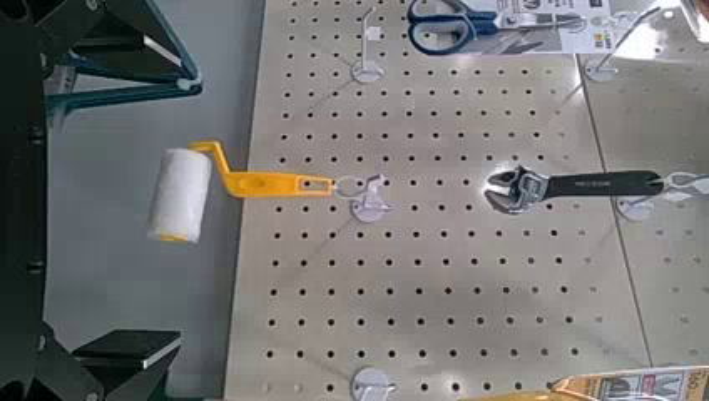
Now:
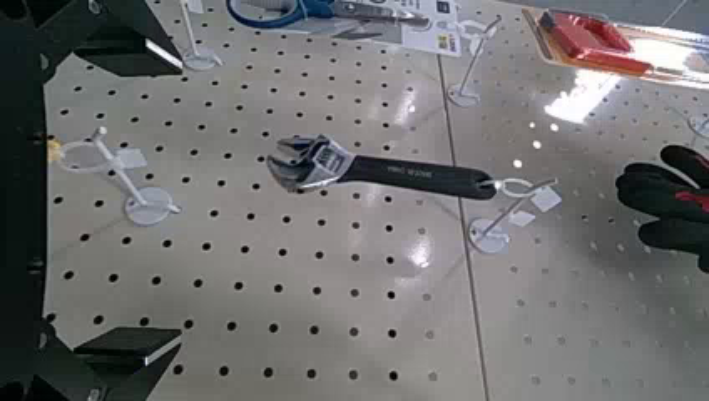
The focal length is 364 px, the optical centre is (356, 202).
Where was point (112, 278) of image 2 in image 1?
[360, 262]
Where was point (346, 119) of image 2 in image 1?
[498, 112]
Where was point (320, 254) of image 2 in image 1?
[499, 233]
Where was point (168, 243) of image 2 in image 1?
[388, 234]
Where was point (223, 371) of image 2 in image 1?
[450, 322]
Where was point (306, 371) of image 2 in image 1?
[506, 319]
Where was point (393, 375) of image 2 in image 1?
[569, 319]
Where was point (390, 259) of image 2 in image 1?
[554, 232]
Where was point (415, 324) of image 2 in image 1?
[581, 282]
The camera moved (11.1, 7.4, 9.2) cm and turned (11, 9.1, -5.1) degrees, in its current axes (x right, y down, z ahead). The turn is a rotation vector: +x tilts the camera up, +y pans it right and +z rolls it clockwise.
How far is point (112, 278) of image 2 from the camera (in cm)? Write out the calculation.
In image 1: (360, 262)
Lens distortion: small
Corrected for the turn = (360, 262) rotated by (-11, -9.1, 5.1) degrees = (291, 336)
Shift in x = 291 - 112 = 179 px
Pixels from centre = 291 - 356 = -65 px
Depth = (focal length · move right - pixels from centre · move ahead) / shift = (364 · 11.1 - (-65) · 9.2) / 179 = (4040.4 - (-598)) / 179 = 4638.4 / 179 = 25.9 cm
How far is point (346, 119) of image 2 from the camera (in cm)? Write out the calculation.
In image 1: (498, 112)
Lens distortion: small
Corrected for the turn = (498, 112) rotated by (-11, -9.1, 5.1) degrees = (436, 196)
Shift in x = 436 - 346 = 90 px
Pixels from centre = 436 - 356 = 80 px
Depth = (focal length · move right - pixels from centre · move ahead) / shift = (364 · 11.1 - 80 · 9.2) / 90 = (4040.4 - 736) / 90 = 3304.4 / 90 = 36.7 cm
